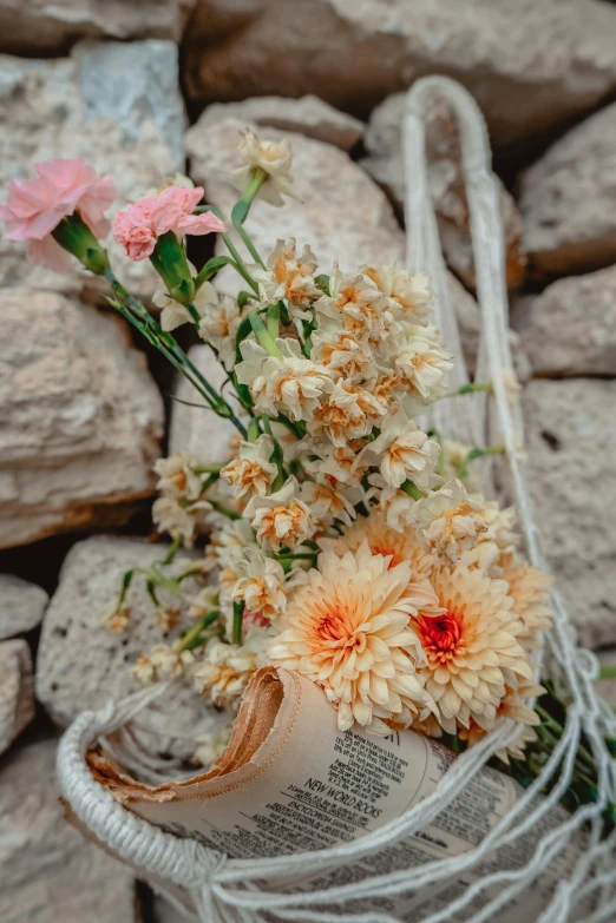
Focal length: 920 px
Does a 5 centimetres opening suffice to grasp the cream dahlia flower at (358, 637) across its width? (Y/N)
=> N
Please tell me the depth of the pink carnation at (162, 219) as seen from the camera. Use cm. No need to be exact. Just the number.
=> 43
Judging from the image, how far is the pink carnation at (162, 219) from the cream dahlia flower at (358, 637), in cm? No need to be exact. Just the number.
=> 21
